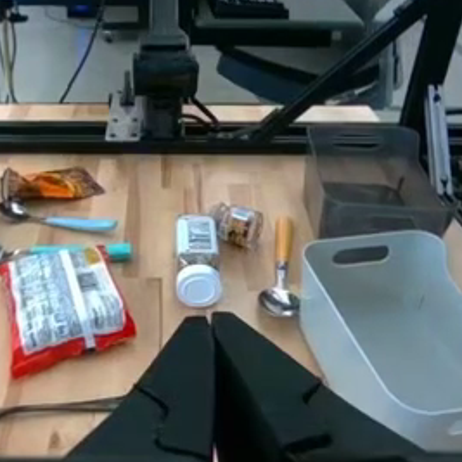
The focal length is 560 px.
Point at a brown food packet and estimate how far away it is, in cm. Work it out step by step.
Position in the image: (68, 182)
Edge pixels: (2, 184), (97, 184)
Size in the image = 97 - 2 = 95 px
True size ≈ 12.4 cm
Depth = focal length * true size / size in the image = 560 * 12.4 / 95 = 73.1 cm
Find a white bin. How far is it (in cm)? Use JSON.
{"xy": [417, 362], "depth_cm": 49.0}
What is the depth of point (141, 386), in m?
0.075
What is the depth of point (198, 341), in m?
0.091
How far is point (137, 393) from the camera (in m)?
0.073
